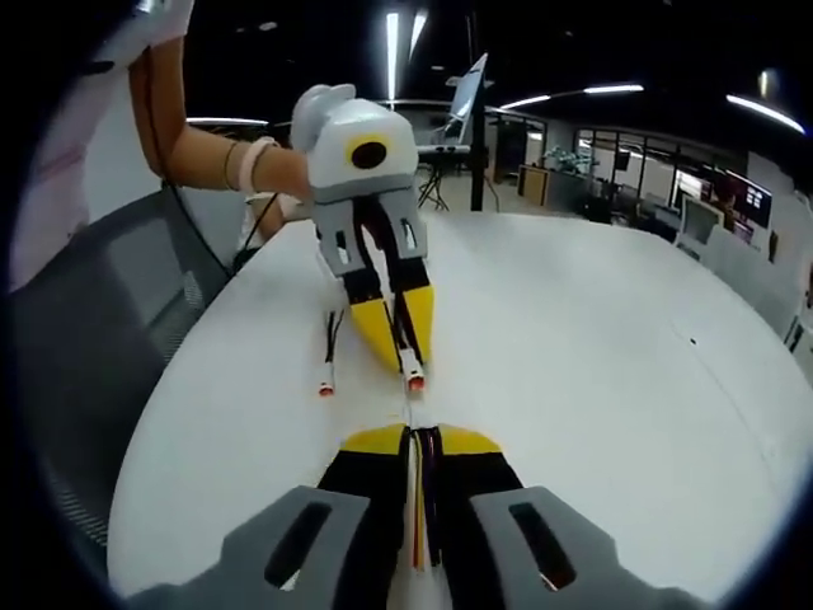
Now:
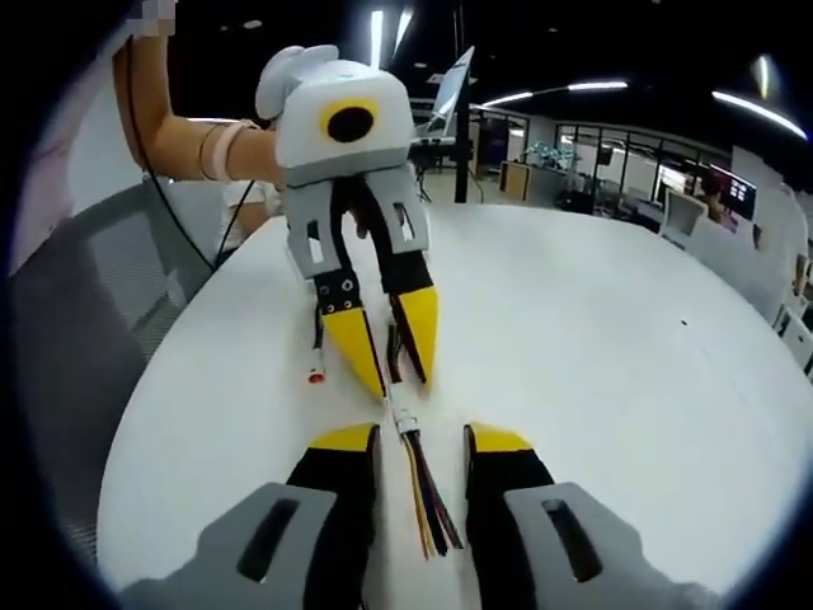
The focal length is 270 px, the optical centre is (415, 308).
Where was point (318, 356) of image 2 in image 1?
[329, 370]
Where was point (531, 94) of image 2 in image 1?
[549, 97]
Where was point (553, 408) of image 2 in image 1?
[547, 424]
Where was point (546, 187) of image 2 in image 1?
[564, 192]
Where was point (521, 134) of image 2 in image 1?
[539, 137]
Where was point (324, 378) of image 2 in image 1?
[334, 392]
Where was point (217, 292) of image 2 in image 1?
[235, 299]
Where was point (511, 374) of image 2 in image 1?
[510, 389]
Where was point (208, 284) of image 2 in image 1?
[226, 289]
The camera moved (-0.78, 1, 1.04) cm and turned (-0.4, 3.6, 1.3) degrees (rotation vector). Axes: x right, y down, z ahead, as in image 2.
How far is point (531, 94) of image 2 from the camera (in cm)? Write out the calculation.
Same point in image 1: (549, 97)
Lens distortion: too large to triangulate
Depth ≈ 400.6 cm
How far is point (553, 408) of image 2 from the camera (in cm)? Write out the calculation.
Same point in image 1: (547, 424)
Lens distortion: too large to triangulate
Depth ≈ 14.5 cm
